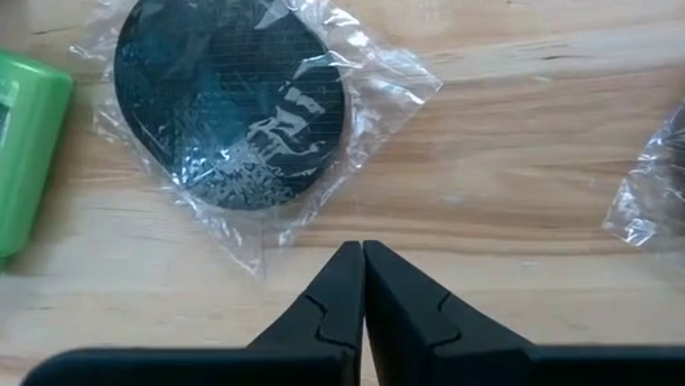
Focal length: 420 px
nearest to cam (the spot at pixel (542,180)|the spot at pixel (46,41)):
The spot at pixel (542,180)
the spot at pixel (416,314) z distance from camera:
67 mm
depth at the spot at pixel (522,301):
154 mm
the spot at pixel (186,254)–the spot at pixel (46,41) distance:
110 mm
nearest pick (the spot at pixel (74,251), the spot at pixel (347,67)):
The spot at pixel (347,67)
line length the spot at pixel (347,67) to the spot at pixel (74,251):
141 mm
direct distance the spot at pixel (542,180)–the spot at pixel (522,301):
44 mm
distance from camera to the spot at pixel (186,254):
172 mm
